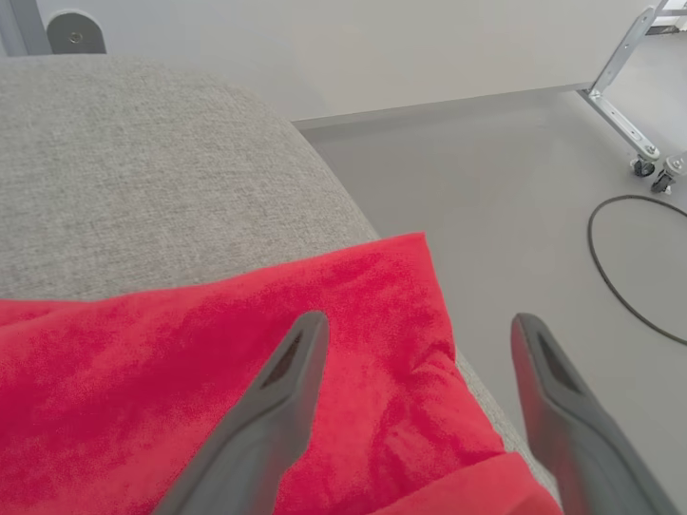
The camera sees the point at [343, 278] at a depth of 0.205m.
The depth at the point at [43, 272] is 0.199m.
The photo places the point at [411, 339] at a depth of 0.199m.
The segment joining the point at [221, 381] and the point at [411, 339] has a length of 0.077m.
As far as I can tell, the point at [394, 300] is 0.203m from the camera.
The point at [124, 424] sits 0.164m from the camera.
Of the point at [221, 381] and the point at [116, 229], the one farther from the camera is the point at [116, 229].
